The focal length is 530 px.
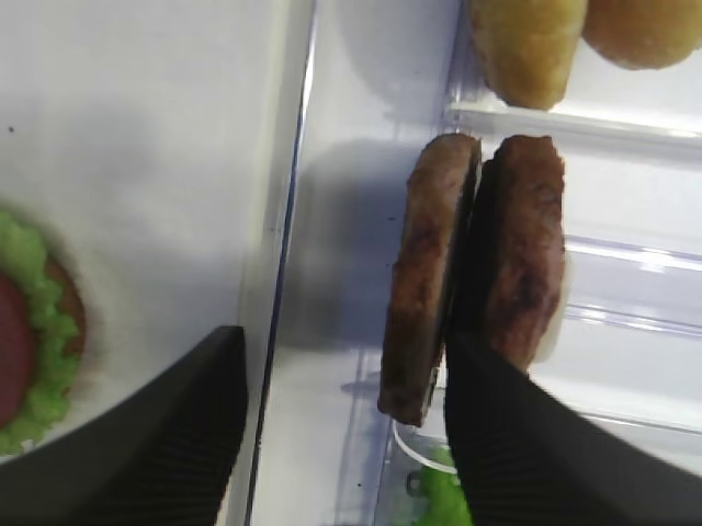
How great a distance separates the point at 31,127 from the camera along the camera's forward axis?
0.740ft

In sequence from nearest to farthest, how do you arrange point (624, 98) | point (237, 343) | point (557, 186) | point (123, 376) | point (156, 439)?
point (156, 439) → point (237, 343) → point (557, 186) → point (624, 98) → point (123, 376)

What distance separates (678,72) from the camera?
203mm

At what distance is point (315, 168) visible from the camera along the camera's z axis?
0.221m

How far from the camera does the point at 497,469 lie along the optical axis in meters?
0.089

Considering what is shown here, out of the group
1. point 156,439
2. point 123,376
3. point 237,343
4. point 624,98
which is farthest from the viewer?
point 123,376

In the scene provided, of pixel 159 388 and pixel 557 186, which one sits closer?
pixel 159 388

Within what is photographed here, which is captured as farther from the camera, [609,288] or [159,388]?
[609,288]

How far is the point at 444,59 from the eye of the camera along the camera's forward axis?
0.687ft

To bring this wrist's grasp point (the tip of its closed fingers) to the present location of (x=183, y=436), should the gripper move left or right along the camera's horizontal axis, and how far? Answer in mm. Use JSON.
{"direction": "left", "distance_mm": 24}

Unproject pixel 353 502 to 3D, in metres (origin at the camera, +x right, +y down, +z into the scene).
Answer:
(0.000, 0.117, 0.246)

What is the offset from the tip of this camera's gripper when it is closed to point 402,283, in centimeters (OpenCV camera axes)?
(1.2, -1.6, 1.2)

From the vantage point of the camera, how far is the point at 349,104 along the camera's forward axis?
215mm

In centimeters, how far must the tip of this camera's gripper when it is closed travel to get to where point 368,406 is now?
12.4

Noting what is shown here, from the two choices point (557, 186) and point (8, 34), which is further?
point (8, 34)

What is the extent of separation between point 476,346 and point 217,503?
0.057 metres

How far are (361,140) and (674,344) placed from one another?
0.153 m

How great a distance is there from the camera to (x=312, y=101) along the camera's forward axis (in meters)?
0.216

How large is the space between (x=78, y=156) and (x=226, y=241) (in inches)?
2.79

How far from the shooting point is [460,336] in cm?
11.4

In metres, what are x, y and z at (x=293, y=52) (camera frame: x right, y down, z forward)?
(-0.024, -0.077, 0.212)

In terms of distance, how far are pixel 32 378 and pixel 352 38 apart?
18.7 centimetres

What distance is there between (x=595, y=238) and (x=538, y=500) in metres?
0.166

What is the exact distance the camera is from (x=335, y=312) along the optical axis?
0.231 metres

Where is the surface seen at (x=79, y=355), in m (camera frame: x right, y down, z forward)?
(-0.117, 0.047, 0.230)

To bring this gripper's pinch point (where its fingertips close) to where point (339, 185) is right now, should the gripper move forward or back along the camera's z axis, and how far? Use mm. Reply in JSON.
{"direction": "forward", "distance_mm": 99}

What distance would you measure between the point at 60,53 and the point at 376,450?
215mm
